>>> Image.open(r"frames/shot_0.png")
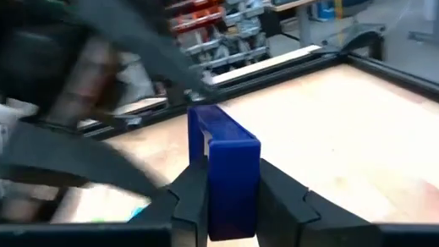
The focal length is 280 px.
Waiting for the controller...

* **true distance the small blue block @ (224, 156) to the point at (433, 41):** 3.24 m.
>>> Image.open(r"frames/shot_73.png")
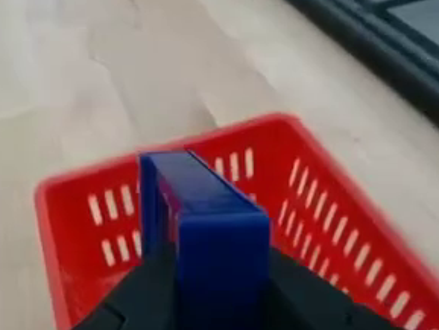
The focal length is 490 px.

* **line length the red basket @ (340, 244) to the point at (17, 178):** 0.18 m.
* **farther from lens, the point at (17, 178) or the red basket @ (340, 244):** The point at (17, 178).
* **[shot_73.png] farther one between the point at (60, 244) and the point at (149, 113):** The point at (149, 113).
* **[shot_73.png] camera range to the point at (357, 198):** 0.18 m.
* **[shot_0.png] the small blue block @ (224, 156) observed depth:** 0.08 m.
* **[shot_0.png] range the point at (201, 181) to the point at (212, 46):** 2.16 m.
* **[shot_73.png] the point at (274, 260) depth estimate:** 0.09 m.
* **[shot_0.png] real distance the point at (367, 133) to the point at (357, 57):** 0.26 m.
